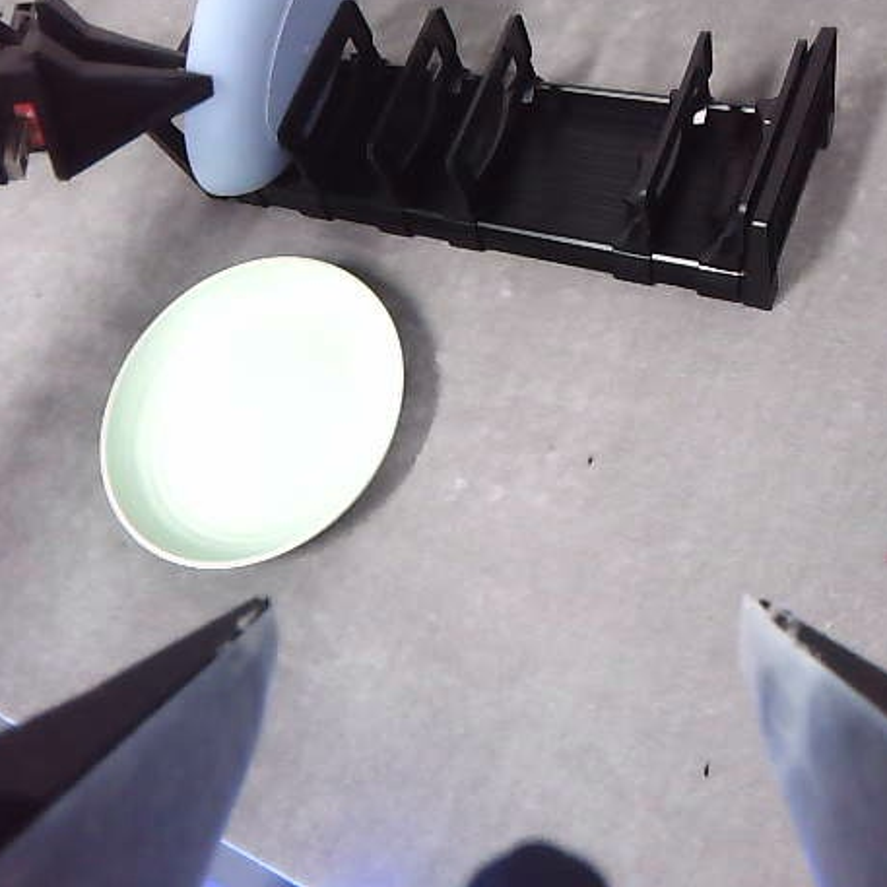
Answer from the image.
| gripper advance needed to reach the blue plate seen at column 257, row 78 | 40 centimeters |
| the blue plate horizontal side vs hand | left |
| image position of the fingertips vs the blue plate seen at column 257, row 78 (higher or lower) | lower |
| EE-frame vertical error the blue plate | up 9 centimeters |
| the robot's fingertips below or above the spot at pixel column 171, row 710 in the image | above |
